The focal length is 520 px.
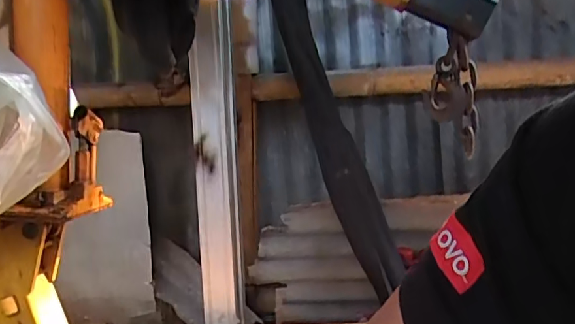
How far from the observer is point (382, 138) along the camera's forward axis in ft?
4.943

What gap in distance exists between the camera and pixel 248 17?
1.353m

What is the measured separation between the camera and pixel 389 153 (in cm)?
151.2

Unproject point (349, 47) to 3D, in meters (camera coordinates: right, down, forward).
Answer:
(0.181, -0.332, 1.502)

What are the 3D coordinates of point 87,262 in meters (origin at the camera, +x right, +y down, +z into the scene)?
(-0.619, 0.313, 1.610)

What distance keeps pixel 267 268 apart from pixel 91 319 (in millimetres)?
591

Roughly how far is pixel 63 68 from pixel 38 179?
0.695 feet

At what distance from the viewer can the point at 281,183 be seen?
1.642m

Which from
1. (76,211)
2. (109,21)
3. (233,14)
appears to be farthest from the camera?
(109,21)

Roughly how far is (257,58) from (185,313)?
0.803 metres

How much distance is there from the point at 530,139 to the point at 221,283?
3.543 ft

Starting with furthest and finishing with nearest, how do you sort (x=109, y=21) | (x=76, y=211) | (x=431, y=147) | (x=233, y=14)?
(x=431, y=147) → (x=109, y=21) → (x=233, y=14) → (x=76, y=211)

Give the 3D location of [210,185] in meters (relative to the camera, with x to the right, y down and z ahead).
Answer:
(-0.178, 0.053, 1.195)

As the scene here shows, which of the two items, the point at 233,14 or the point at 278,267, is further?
the point at 278,267

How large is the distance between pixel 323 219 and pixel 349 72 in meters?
0.396

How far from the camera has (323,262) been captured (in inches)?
57.64

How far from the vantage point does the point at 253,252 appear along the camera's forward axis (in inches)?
59.71

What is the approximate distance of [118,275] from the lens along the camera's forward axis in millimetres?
1614

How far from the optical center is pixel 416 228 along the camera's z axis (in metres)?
1.362

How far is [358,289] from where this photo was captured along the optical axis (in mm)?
1522

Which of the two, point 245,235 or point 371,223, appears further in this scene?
point 245,235

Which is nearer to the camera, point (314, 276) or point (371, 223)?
point (371, 223)

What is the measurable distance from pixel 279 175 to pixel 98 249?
0.605m
